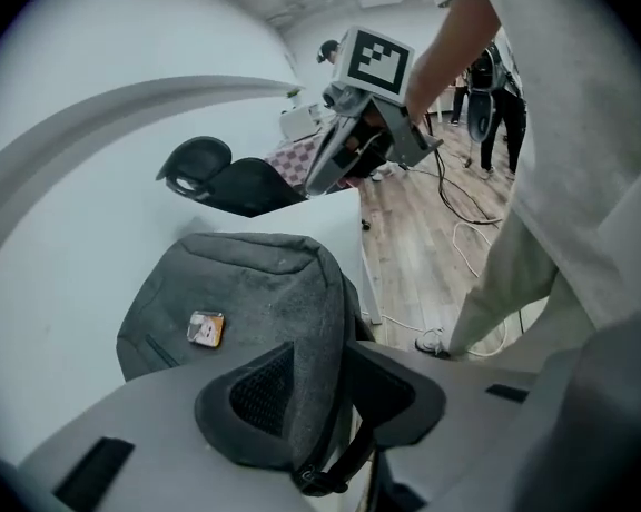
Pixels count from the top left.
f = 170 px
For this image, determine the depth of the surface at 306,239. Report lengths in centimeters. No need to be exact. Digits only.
20
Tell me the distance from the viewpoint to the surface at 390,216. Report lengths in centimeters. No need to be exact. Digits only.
126
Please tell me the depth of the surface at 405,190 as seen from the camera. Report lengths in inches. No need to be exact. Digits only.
55
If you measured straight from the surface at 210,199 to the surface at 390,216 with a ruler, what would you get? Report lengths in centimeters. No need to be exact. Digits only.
120
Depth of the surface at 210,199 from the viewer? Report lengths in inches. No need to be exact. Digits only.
23
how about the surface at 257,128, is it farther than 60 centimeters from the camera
yes
